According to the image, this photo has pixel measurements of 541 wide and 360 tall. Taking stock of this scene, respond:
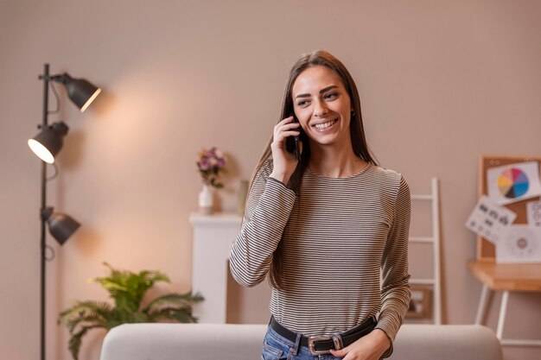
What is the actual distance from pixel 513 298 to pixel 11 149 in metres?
3.23

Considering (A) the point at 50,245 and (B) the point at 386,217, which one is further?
(A) the point at 50,245

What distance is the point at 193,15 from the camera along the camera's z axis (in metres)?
4.20

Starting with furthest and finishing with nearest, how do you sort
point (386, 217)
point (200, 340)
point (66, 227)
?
point (66, 227) > point (200, 340) > point (386, 217)

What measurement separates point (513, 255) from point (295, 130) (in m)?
3.02

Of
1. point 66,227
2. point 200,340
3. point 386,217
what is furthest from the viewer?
point 66,227

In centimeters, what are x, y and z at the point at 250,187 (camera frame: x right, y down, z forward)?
(-5, 2, 168)

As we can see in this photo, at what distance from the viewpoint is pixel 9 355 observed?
426cm

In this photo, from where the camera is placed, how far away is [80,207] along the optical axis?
4.23m

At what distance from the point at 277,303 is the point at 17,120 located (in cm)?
304

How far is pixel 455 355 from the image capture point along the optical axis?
100 inches

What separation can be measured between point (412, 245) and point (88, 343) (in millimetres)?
2092

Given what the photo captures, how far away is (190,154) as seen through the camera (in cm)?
425

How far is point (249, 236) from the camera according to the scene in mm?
1539

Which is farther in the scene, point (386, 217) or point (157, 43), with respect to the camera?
point (157, 43)

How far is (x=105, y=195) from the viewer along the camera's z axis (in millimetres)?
4234

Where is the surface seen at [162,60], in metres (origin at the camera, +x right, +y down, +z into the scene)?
(-0.66, -0.72, 4.21)

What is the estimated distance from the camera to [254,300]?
14.2 ft

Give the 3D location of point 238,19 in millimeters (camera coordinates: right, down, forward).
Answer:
(-191, -975, 4223)

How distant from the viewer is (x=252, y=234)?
153 centimetres

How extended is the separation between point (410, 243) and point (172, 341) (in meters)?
2.21

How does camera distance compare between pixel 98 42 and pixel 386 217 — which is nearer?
pixel 386 217

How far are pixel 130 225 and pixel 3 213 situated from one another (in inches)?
30.0
